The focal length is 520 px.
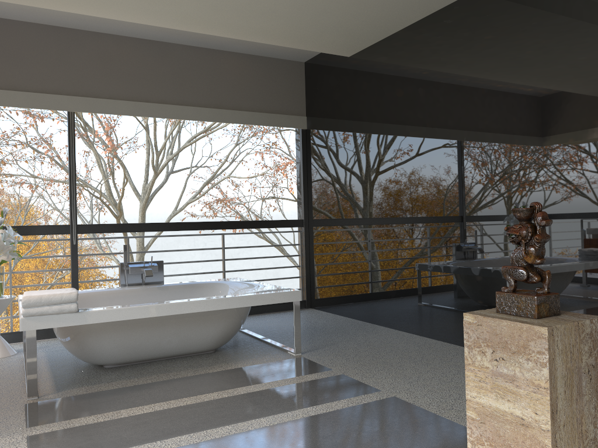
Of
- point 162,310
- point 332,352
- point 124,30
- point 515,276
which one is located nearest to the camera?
point 515,276

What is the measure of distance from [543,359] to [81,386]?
2.92 meters

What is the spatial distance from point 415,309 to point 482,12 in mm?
2511

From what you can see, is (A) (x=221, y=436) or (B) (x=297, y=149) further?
(B) (x=297, y=149)

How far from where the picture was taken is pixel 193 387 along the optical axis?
3.31 metres

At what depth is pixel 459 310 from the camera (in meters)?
4.19

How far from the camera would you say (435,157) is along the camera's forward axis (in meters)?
4.39

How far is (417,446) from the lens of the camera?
234cm

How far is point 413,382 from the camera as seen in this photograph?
3.27 metres

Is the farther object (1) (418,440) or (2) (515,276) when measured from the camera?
(1) (418,440)

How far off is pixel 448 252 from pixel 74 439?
3.03 m

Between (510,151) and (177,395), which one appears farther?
(510,151)

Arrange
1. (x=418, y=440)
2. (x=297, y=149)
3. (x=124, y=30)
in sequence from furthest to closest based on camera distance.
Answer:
(x=297, y=149) → (x=124, y=30) → (x=418, y=440)

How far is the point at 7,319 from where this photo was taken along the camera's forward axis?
32.4 meters

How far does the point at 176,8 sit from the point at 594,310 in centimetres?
373

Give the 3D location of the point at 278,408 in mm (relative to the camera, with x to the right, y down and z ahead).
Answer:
(-112, 1056, 2887)

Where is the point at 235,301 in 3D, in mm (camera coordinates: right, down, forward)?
(-469, 605, 3797)

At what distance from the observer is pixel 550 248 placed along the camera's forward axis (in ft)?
11.4

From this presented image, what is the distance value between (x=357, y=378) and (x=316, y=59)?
13.0 ft

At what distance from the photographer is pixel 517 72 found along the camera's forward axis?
145 inches

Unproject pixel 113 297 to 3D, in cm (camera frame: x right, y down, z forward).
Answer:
(-160, 68, 446)

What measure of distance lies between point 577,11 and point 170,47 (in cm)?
389

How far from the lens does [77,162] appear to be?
21.9 ft
